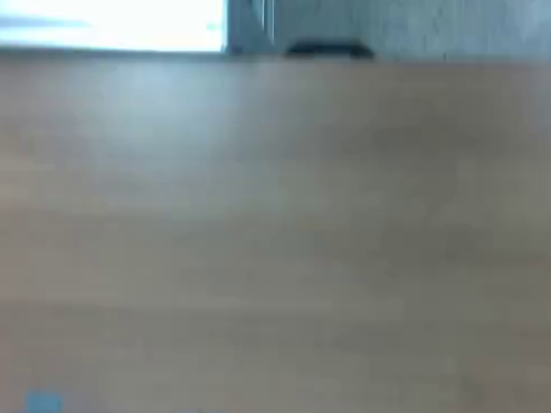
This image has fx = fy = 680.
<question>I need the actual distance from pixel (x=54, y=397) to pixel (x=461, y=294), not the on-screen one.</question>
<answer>0.367m</answer>
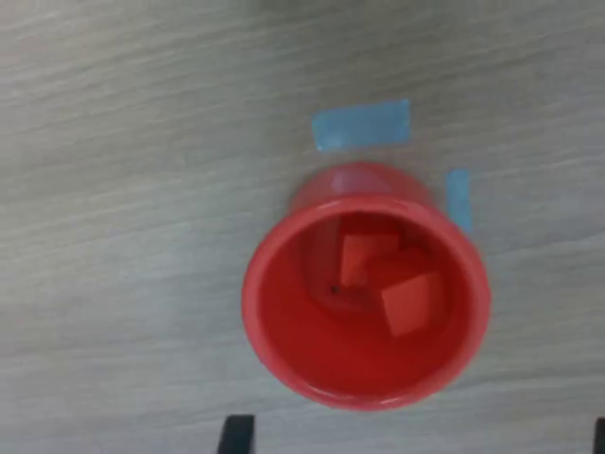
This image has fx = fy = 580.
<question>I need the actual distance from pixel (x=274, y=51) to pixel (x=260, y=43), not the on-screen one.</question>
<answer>0.007m</answer>
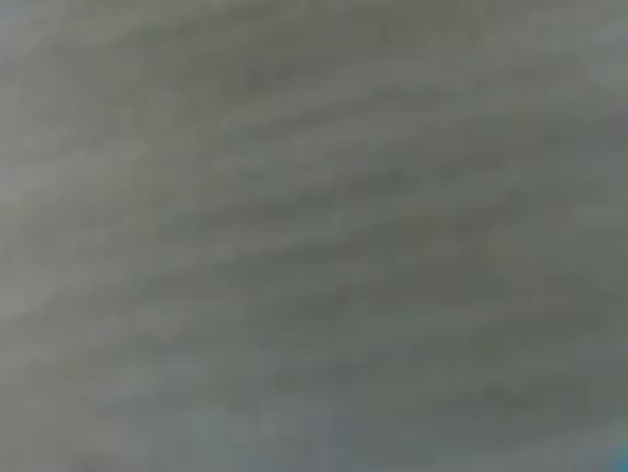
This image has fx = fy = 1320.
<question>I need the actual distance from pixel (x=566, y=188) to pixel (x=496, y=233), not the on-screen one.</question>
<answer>0.013m</answer>
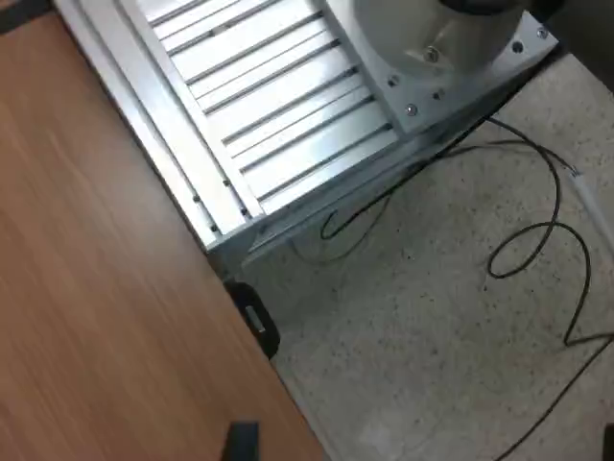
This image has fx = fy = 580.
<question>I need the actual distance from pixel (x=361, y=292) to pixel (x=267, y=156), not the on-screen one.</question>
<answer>0.831m</answer>
